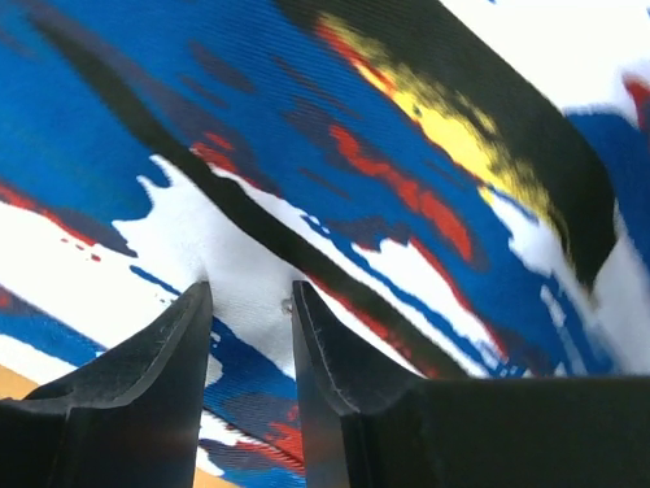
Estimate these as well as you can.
side-to-side offset of the cloth at [409, 112] from fingertips
Use mm. Number only. Use signs: + is right.
+46
How far forward, along the gripper's axis, is the cloth at [409, 112] from the tips of the jaws? Use mm. Number only.
36
